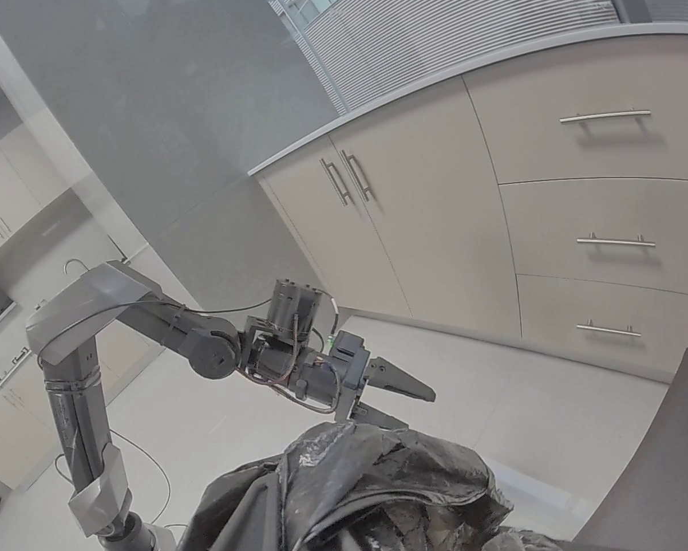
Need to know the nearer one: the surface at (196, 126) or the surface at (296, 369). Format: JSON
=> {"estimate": "surface at (296, 369)"}
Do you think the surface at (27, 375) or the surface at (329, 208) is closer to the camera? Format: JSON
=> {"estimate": "surface at (329, 208)"}
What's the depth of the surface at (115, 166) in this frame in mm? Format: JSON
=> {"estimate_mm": 731}
